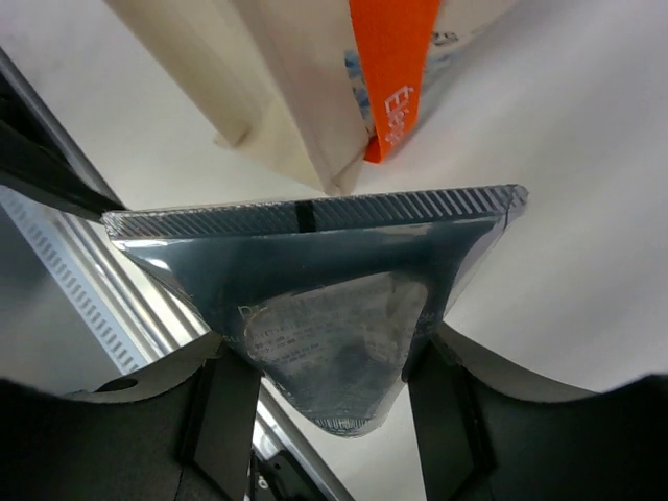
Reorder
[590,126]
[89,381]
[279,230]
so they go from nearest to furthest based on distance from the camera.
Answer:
1. [279,230]
2. [590,126]
3. [89,381]

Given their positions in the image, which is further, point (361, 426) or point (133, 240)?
point (361, 426)

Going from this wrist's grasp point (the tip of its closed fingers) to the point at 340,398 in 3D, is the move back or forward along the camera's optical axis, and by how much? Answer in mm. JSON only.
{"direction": "back", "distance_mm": 25}

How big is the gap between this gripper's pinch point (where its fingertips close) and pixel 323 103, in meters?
0.16

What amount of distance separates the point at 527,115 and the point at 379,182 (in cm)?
13.1

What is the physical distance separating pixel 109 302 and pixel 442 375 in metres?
0.49

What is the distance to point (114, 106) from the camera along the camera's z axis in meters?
0.46

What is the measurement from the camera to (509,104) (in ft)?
1.08

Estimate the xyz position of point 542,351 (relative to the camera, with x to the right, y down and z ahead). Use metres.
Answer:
(0.168, 0.079, 0.335)

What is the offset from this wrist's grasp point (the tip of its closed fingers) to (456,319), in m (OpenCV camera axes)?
(0.105, 0.037, 0.206)

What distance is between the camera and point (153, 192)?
45.0cm

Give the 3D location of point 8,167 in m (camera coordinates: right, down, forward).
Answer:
(-0.111, -0.029, 0.136)

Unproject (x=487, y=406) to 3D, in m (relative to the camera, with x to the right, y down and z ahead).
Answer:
(0.023, 0.024, 0.064)

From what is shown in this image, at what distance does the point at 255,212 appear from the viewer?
68 millimetres

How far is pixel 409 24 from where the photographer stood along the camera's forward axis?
0.599 feet

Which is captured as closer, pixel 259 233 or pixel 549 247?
pixel 259 233

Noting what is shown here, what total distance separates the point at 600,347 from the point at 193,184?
1.331 ft

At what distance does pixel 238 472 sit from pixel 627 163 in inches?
13.38

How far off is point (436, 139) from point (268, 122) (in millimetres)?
145

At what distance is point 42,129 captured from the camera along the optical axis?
47.9cm

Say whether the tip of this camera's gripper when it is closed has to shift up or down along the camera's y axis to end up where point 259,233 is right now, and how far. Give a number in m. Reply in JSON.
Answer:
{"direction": "up", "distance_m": 0.023}

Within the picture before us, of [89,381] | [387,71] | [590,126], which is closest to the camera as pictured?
[387,71]

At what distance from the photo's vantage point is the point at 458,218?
67 mm

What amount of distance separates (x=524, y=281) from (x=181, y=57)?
312 millimetres

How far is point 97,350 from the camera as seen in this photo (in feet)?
1.62

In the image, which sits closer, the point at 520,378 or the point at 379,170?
the point at 520,378

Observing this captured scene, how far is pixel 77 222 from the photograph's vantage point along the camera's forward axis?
0.49m
